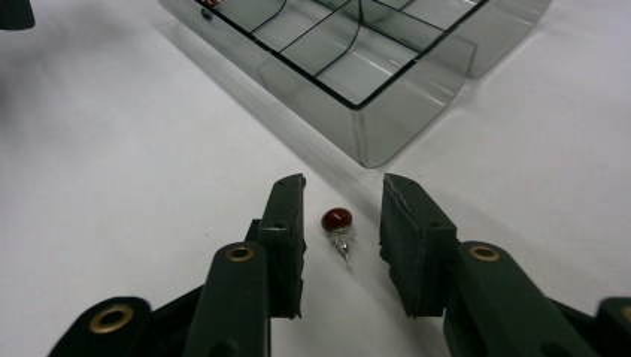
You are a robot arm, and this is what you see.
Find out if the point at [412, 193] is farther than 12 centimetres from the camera No.
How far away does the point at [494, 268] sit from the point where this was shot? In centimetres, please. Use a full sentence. Along the camera's viewing axis, the point at [494, 268] is 6.1 centimetres out.
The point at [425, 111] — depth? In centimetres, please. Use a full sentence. In this image, the depth of the point at [425, 111] is roughly 12.4 centimetres.
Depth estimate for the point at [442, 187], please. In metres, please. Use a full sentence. Looking through the camera, the point at [442, 187] is about 0.121 metres away.
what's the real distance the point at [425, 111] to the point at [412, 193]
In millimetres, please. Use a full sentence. distance from the point at [425, 111] to the point at [412, 193] is roughly 53 millimetres
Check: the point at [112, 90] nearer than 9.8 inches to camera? Yes.
